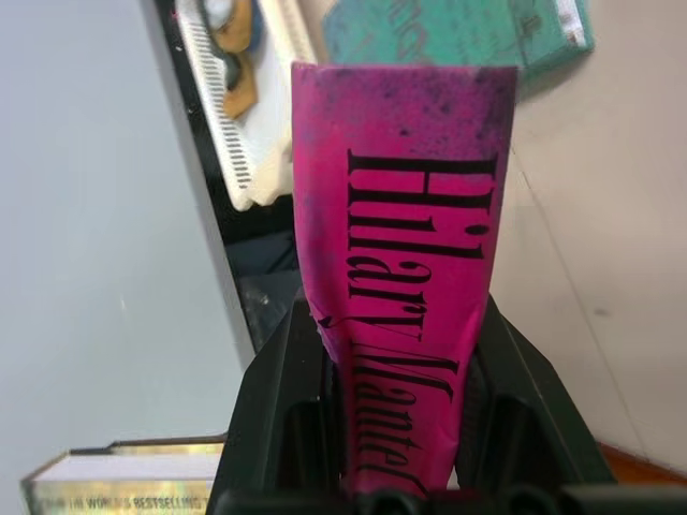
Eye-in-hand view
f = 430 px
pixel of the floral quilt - No floral quilt visible.
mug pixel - Not in view.
the point at (x=244, y=67) or the point at (x=465, y=296) farther away - The point at (x=244, y=67).
